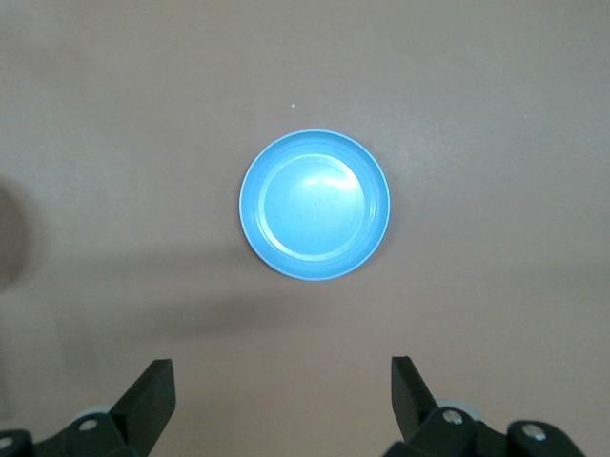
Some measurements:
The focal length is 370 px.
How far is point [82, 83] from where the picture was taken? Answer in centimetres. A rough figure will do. About 49 cm from the camera.
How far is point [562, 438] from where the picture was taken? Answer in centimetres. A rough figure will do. About 9 cm from the camera.
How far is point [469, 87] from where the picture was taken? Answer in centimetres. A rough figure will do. About 49 cm from the camera.
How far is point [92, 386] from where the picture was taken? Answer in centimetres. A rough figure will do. About 53 cm from the camera.
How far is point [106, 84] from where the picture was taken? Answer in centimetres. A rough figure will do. About 49 cm from the camera.
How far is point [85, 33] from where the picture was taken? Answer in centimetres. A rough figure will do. About 49 cm from the camera.
